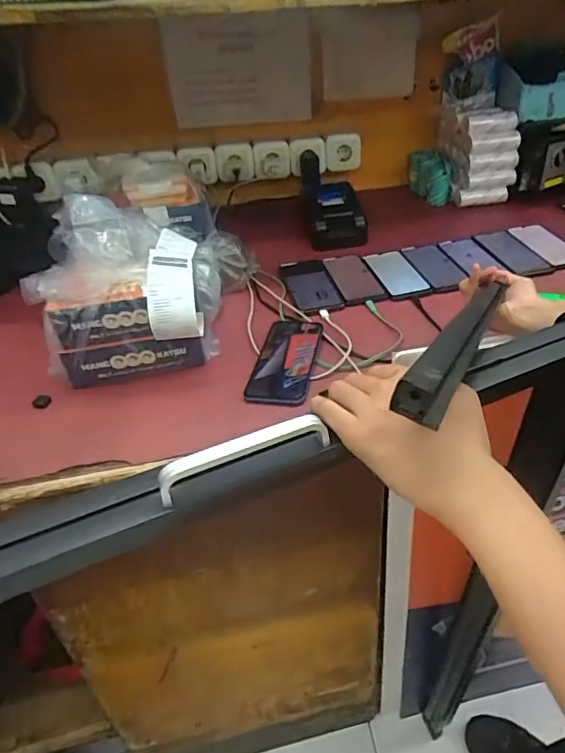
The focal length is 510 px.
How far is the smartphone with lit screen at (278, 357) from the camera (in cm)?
70.4
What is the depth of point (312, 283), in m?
0.872
